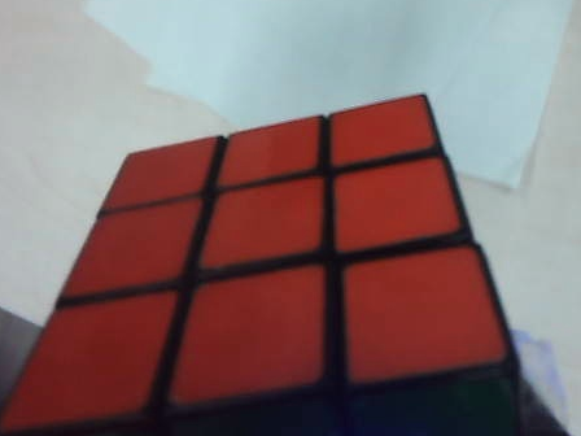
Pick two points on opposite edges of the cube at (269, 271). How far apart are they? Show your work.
True span ≈ 5.8 cm
Edges: (71, 271), (488, 271)
Apparent span = 488 − 71 = 417 px
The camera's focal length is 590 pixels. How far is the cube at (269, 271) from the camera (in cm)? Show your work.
Depth = focal length × true span / apparent span = 590 × 5.8 / 417 = 8.2 cm
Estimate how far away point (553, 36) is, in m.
0.264
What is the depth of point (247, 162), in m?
0.100
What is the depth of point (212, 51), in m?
0.320
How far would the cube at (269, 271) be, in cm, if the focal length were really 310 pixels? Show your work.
Depth = focal length × true span / apparent span = 310 × 5.8 / 417 = 4.3 cm
